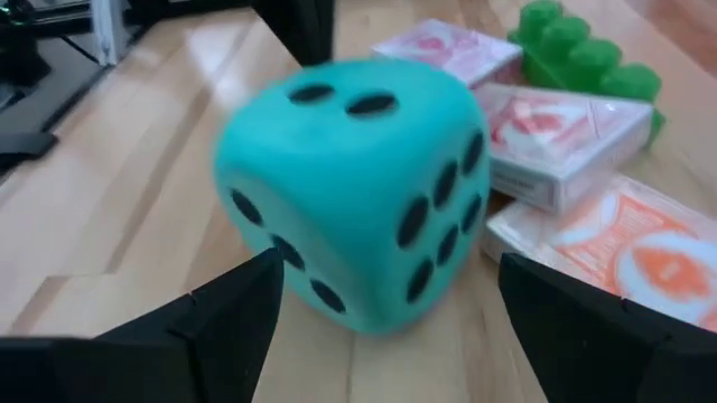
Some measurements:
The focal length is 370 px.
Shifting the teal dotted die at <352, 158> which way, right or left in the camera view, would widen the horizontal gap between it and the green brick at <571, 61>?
left
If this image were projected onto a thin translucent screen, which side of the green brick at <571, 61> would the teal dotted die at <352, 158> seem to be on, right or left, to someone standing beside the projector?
left
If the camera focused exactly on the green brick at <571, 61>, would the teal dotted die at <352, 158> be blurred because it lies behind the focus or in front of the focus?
in front of the focus
